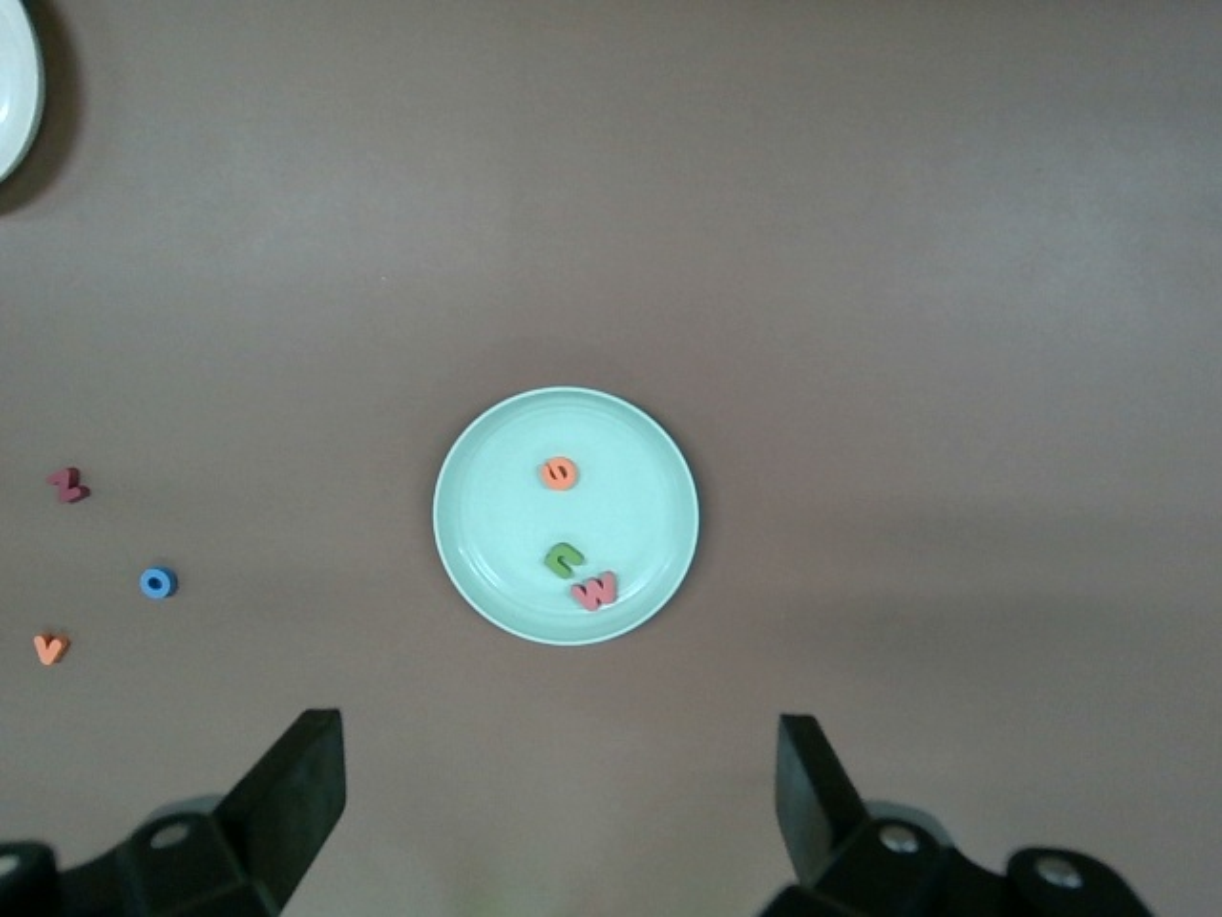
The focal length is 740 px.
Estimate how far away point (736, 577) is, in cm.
58.0
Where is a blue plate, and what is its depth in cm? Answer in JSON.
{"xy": [631, 514], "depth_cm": 56.8}
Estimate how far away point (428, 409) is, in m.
0.567
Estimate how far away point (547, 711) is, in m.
0.607
